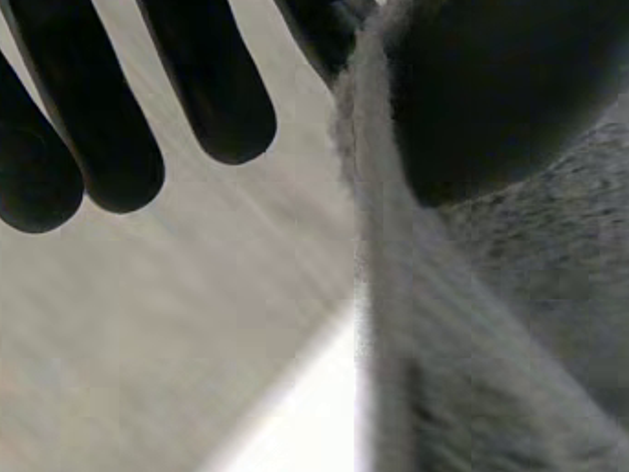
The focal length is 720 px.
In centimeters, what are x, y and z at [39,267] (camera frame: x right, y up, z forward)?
(-23.7, -2.7, 60.1)

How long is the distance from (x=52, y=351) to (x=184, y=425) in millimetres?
135

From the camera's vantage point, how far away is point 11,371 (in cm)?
58.0

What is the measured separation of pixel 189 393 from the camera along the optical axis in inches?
25.45

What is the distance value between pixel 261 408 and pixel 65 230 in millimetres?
243

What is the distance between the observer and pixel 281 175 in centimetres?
71.6

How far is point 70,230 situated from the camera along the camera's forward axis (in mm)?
616

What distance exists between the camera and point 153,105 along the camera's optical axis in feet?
2.181

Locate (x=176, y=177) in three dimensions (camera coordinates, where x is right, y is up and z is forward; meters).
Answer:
(-0.130, 0.055, 0.667)

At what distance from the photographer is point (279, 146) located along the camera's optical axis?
2.359ft

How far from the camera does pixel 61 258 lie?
24.00 inches

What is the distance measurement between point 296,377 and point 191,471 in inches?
5.05

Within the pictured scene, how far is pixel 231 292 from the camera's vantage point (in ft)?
2.219

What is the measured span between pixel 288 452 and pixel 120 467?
15.4cm

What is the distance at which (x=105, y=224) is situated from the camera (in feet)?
2.070

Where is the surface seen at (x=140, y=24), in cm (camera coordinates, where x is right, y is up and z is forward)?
(-16.6, 20.2, 66.9)
